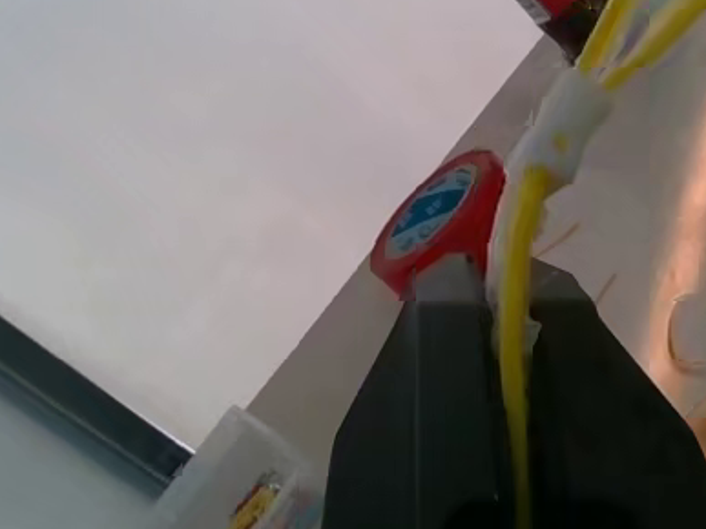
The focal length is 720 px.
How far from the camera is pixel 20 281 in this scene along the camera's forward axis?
2.697 feet

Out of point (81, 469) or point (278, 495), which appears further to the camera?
point (81, 469)

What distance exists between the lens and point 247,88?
855 mm

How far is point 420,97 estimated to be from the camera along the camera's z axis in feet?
3.004

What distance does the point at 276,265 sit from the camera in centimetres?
90.6

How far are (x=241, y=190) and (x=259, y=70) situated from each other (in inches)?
5.61

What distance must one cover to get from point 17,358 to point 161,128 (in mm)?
288

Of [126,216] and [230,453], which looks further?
[126,216]

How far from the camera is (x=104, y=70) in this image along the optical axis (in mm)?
806

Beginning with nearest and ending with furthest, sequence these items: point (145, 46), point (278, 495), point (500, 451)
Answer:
point (500, 451), point (278, 495), point (145, 46)

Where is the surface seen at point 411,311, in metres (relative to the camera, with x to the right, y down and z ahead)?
(0.006, 0.005, 0.078)

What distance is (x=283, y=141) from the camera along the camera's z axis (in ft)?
2.888

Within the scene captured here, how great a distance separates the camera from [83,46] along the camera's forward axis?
79.2cm

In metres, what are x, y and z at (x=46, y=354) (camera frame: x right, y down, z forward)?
(-0.325, 0.095, 0.820)

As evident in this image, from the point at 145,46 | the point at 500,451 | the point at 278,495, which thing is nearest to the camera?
the point at 500,451

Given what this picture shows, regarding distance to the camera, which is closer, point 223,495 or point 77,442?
point 223,495

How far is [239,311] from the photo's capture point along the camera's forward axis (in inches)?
35.60

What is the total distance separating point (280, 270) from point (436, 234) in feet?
1.395

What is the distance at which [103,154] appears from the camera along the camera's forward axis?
82.3 cm

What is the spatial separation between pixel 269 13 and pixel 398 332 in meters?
0.824

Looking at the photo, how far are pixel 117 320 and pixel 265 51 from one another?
35.0 centimetres

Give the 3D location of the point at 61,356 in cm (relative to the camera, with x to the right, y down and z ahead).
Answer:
(-32.2, 10.1, 85.2)

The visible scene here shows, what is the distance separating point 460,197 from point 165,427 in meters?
0.546
